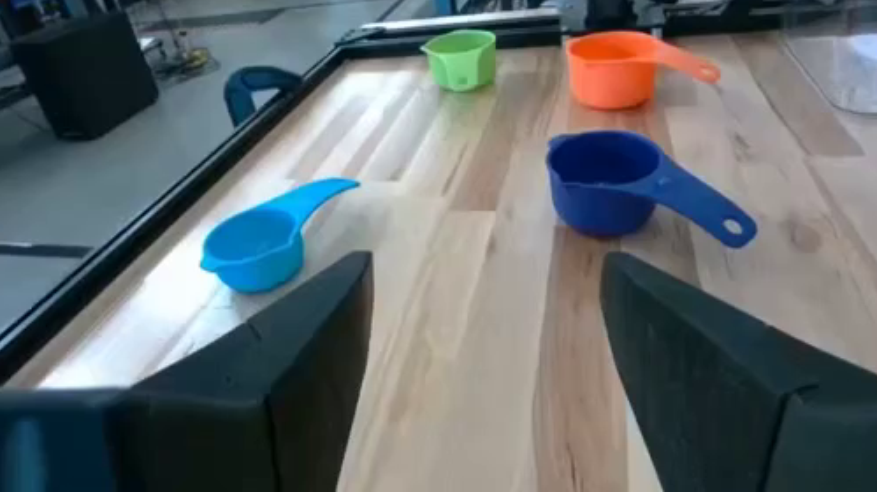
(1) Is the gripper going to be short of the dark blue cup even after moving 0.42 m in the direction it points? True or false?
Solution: False.
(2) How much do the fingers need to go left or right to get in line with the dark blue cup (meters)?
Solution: 0.117 m right.
